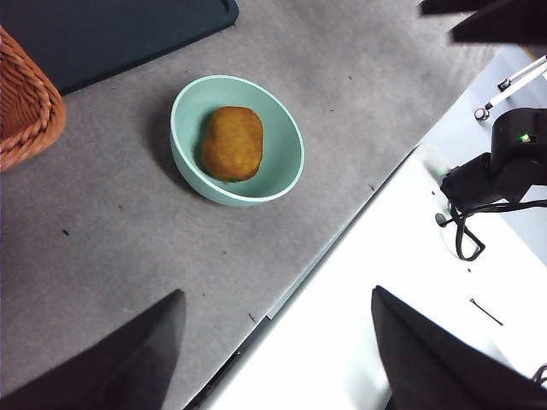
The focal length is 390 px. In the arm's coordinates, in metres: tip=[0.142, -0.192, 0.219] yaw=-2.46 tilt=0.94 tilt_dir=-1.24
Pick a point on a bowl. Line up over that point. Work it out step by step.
Bowl: at (279, 152)
Going straight down, the gripper lands at: (164, 369)
Offset right in the picture ~ 0.073 m
Offset up in the picture ~ 0.189 m
Picture right, in the arm's axes = (cos(yaw), sin(yaw)) = (cos(-2.46), sin(-2.46)) = (-0.777, -0.630)
Picture up, in the arm's axes = (-sin(yaw), cos(yaw)) = (0.630, -0.777)
Move = offset right * picture right + offset up * picture up = 0.073 * (-0.777, -0.630) + 0.189 * (0.630, -0.777) = (0.062, -0.193) m
New position = tip + move = (0.142, -0.192) + (0.062, -0.193) = (0.204, -0.385) m
Distance to move = sqrt(0.062**2 + (-0.193)**2) = 0.203 m
Lined up already (within 0.02 m)? 0.203 >= 0.02, so no
